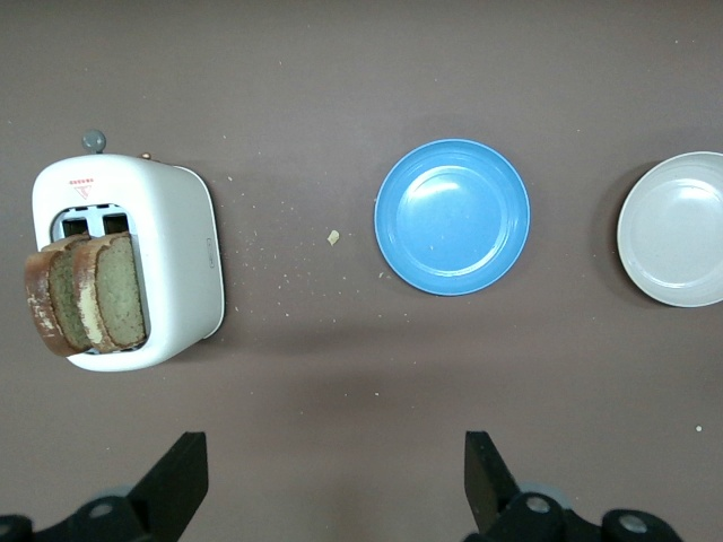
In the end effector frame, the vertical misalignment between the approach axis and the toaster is 4.7 inches up.
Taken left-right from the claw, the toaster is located 10.0 inches to the left.
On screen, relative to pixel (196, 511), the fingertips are higher.
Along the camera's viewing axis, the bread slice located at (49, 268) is 14.8 inches out.
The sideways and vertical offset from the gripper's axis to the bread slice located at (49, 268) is 10.4 inches to the left and 2.0 inches up.
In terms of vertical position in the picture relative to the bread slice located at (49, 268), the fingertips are further down.
